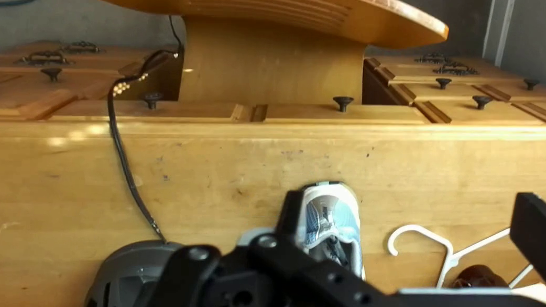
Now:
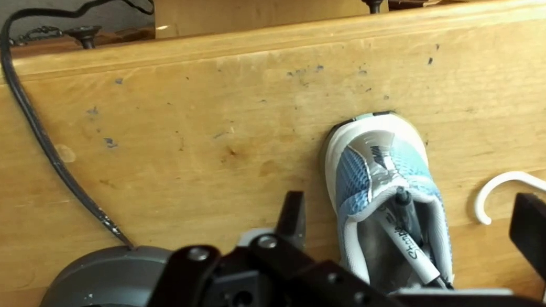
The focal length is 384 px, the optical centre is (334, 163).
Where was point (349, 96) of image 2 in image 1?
[316, 169]
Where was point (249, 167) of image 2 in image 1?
[248, 202]
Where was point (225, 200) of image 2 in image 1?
[230, 220]
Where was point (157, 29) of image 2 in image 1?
[184, 71]
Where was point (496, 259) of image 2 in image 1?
[399, 277]
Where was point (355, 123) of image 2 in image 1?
[317, 187]
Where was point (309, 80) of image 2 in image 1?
[293, 157]
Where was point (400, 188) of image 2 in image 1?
[331, 235]
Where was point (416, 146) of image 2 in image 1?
[351, 206]
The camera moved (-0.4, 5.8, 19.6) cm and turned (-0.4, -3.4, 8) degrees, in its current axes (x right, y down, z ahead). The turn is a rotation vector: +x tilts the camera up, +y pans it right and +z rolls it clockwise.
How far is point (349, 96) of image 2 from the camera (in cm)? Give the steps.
In image 1: (316, 169)
Lens distortion: small
With the camera's turn undone = (316, 169) rotated by (0.4, 3.4, -8) degrees = (340, 167)
Parallax in y = 167 - 96 = 71 px
Pixels from centre = 167 - 163 = 4 px
Depth = (focal length * move down - pixels from centre * move ahead) / parallax = (384 * 5.8 - 4 * 19.6) / 71 = (2227.2 - 78.4) / 71 = 2148.8 / 71 = 30.3 cm
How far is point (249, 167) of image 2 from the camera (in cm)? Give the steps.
In image 1: (248, 202)
Lens distortion: small
With the camera's turn undone = (248, 202) rotated by (0.4, 3.4, -8) degrees = (278, 209)
Parallax in y = 209 - 167 = 42 px
Pixels from centre = 209 - 163 = 46 px
Depth = (focal length * move down - pixels from centre * move ahead) / parallax = (384 * 5.8 - 46 * 19.6) / 42 = (2227.2 - 901.6) / 42 = 1325.6 / 42 = 31.6 cm
